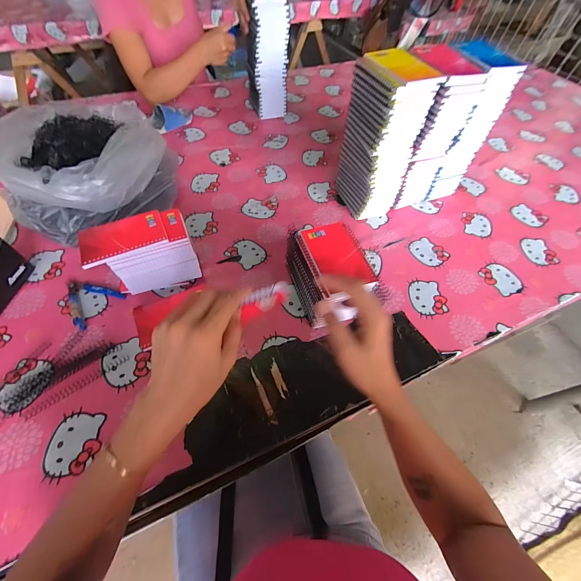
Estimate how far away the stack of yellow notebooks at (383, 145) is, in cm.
60.6
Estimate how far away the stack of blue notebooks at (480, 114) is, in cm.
63.5
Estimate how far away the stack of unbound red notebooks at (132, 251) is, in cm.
51.4
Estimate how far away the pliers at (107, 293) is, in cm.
52.2
